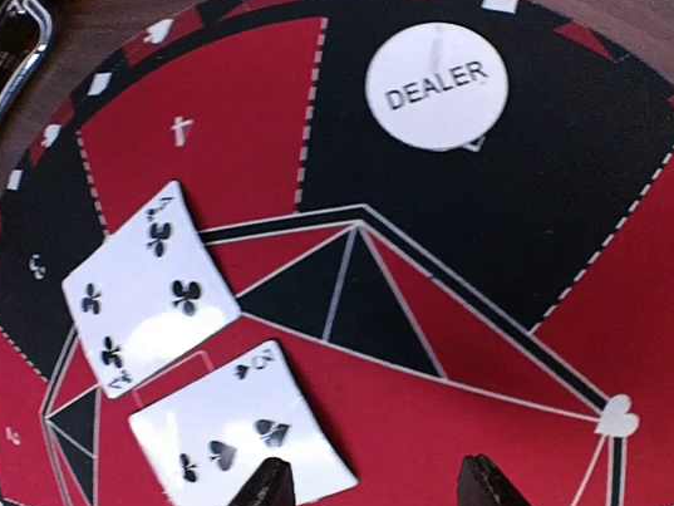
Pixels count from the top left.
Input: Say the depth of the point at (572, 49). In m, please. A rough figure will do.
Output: 0.12
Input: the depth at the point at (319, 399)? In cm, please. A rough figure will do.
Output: 14
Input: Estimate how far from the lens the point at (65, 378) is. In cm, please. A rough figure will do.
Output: 18
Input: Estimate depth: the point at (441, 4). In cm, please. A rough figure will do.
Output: 14
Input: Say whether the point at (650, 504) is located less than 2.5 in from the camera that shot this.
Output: no
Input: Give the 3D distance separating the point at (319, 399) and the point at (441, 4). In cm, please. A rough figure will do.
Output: 15
